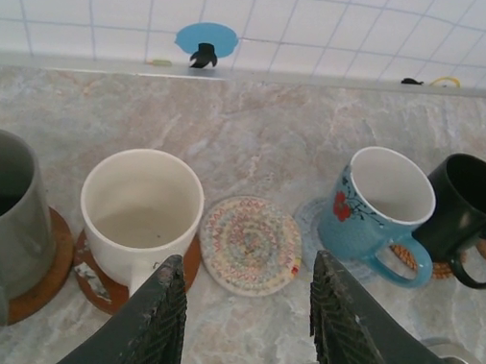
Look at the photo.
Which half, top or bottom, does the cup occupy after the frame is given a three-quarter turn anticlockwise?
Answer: bottom
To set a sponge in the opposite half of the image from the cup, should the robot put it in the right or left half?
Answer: left
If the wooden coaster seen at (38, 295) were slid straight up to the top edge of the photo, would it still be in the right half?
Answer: no
